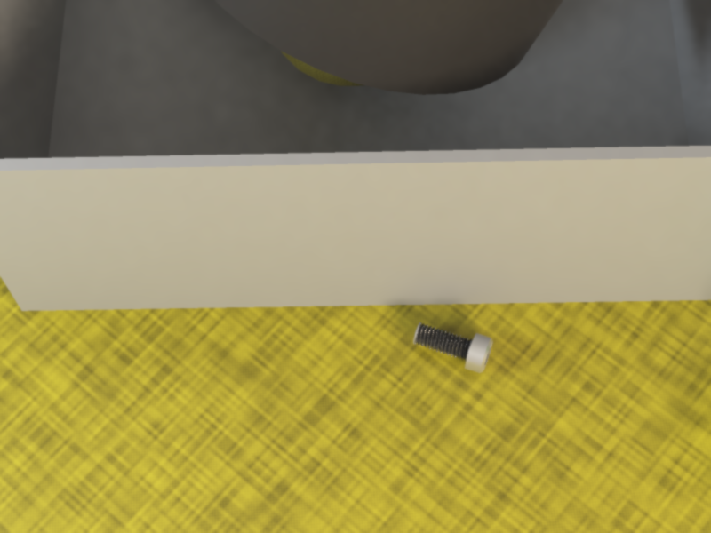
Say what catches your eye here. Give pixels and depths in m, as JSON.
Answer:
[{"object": "bolt", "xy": [456, 346], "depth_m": 0.556}]

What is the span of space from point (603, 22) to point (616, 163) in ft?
0.606

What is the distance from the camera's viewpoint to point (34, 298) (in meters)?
0.571

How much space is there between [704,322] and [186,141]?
0.799ft

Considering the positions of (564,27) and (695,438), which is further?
(564,27)

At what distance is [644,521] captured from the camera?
533 mm

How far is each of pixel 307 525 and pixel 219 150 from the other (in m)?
0.179

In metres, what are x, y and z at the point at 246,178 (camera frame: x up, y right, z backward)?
(0.031, -0.039, -0.480)

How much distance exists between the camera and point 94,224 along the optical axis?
51.1 cm

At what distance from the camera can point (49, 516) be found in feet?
1.778

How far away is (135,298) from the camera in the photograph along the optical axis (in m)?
0.571

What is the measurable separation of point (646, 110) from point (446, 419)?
17.5cm

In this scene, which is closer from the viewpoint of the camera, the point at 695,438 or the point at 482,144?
the point at 695,438

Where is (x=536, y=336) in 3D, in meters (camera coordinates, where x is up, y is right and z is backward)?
(-0.030, 0.077, -0.570)

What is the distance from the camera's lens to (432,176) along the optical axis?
1.571 feet

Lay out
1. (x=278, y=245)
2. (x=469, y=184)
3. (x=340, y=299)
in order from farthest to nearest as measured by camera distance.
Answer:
(x=340, y=299) → (x=278, y=245) → (x=469, y=184)

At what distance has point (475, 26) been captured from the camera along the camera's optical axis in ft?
1.584

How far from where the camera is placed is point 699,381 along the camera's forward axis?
0.558 metres
